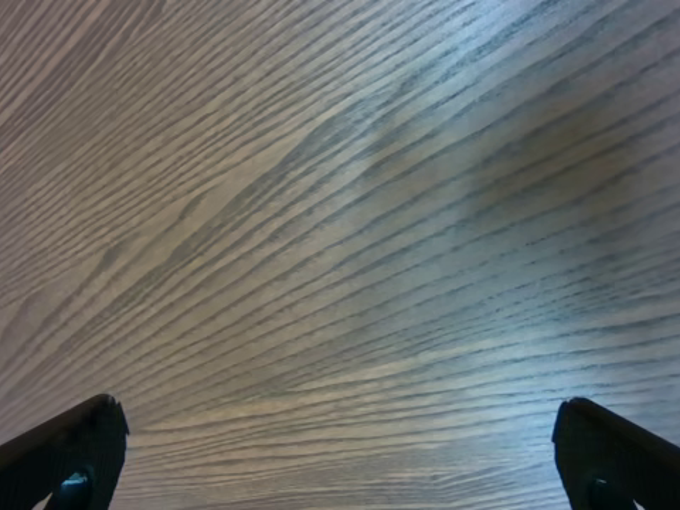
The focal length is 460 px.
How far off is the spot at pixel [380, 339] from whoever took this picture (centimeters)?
~23.2 centimeters
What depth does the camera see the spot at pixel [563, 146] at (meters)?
~0.173 meters
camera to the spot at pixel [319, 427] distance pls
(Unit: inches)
~10.6 inches
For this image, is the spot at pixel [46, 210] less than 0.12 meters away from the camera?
no
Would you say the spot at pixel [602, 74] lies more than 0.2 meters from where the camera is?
no
